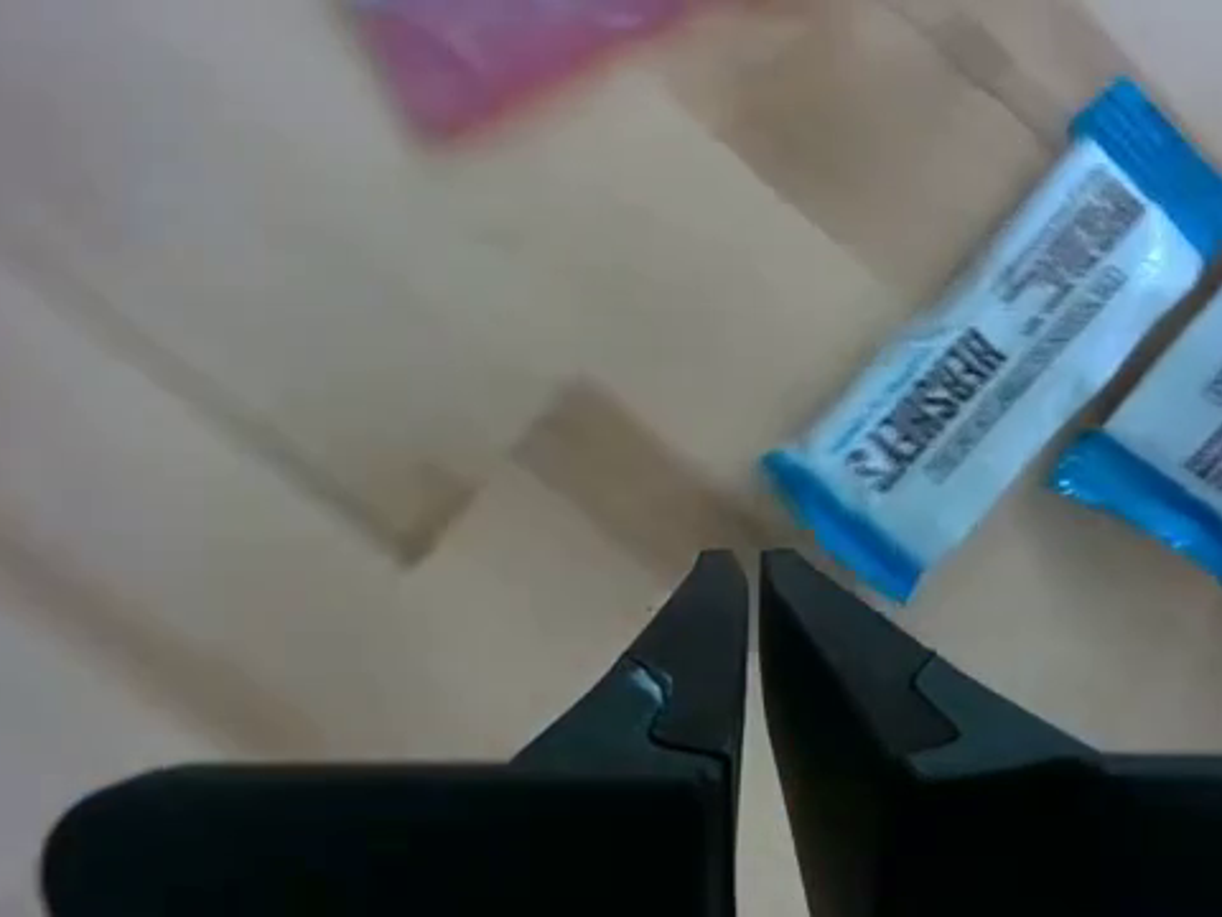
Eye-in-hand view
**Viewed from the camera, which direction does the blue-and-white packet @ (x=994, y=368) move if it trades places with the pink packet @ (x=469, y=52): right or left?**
left

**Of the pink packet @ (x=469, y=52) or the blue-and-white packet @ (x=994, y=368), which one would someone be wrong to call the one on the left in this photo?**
the blue-and-white packet

